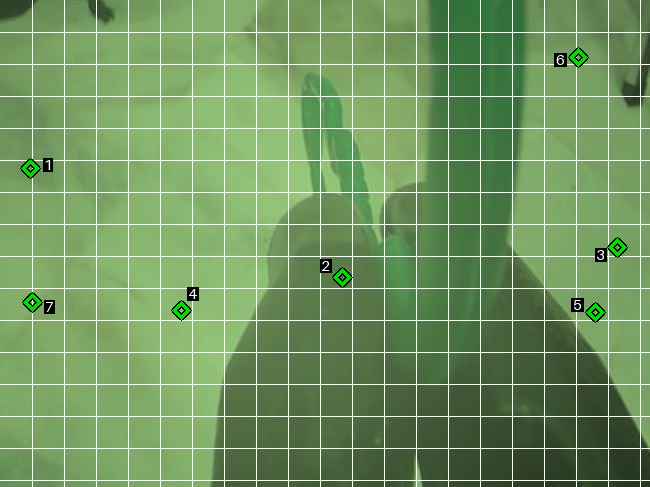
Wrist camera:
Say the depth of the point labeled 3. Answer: 0.848 metres
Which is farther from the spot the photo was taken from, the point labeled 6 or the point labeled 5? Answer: the point labeled 6
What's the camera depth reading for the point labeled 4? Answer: 0.748 metres
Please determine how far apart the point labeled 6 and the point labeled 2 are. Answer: 0.992 metres
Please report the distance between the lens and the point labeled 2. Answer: 0.065 metres
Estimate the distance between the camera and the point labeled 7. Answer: 0.732 metres
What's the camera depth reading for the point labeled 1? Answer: 0.796 metres
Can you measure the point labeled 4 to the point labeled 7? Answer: 0.177 metres
